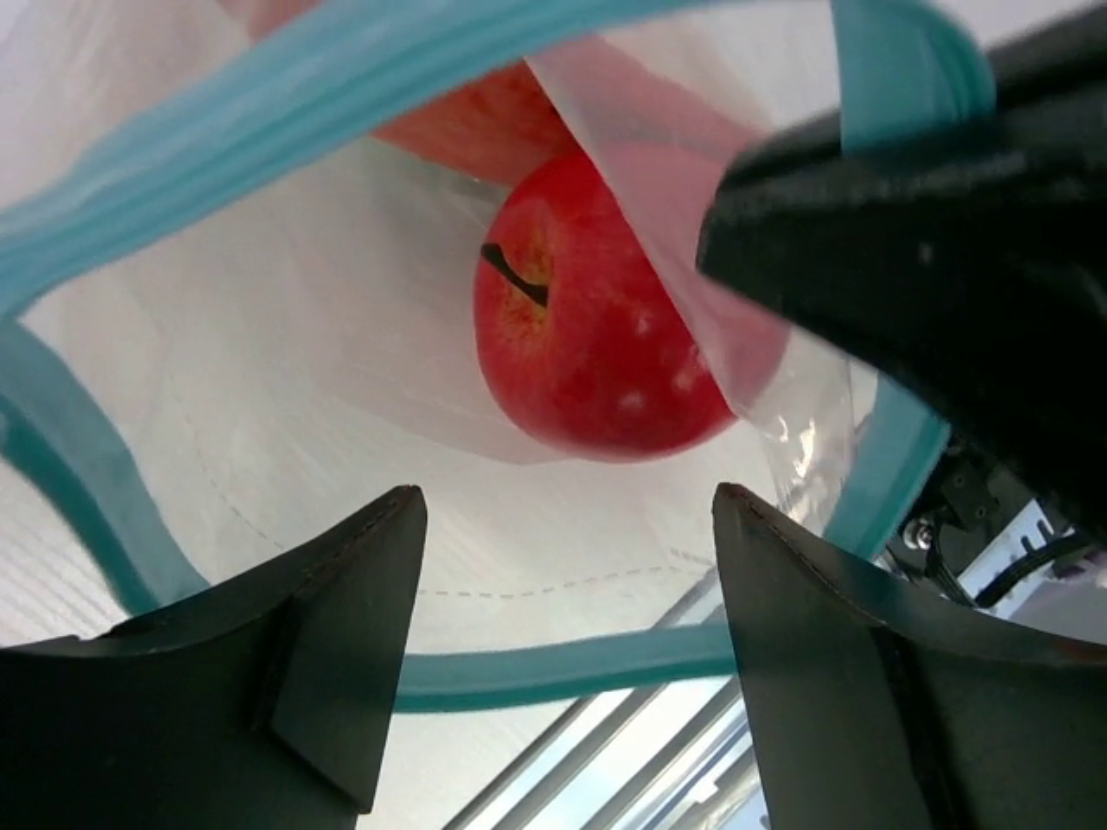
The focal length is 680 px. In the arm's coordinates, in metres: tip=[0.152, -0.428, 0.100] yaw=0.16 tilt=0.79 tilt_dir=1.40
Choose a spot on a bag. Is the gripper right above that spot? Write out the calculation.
Bag: pixel (255, 362)
Going straight down, the gripper lands at: (491, 442)
Error right in the image ≈ -0.072 m
Error up in the image ≈ 0.029 m
Image right, in the arm's axes = (cos(yaw), sin(yaw)) = (cos(0.16), sin(0.16)) = (0.987, 0.159)
Image up, in the arm's axes = (-sin(yaw), cos(yaw)) = (-0.159, 0.987)
Move = error right × image right + error up × image up = -0.072 × (0.987, 0.159) + 0.029 × (-0.159, 0.987) = (-0.076, 0.017) m
Target = tip + move = (0.152, -0.428) + (-0.076, 0.017) = (0.076, -0.411) m
Distance to move = √((-0.076)² + 0.017²) = 0.078 m
Lined up (within 0.02 m)? 0.078 ≥ 0.02, so no
